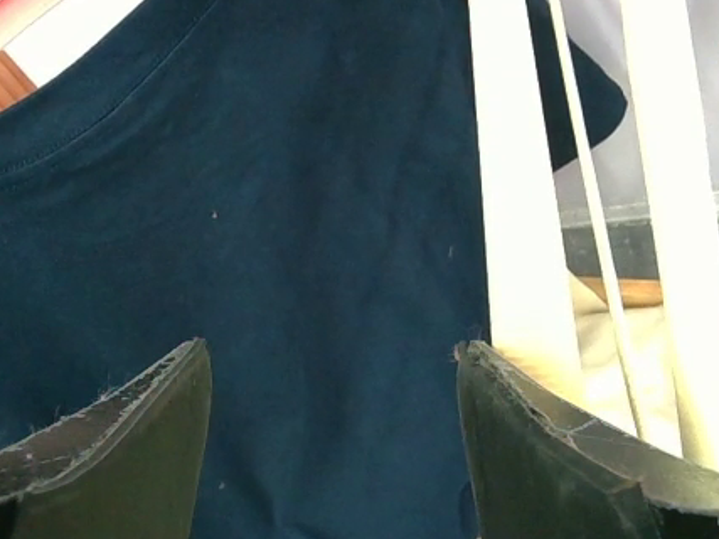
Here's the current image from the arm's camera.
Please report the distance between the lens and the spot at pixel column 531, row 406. 10.4 cm
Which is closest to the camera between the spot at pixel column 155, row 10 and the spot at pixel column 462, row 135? the spot at pixel column 155, row 10
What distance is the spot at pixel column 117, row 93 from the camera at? 26.6 cm
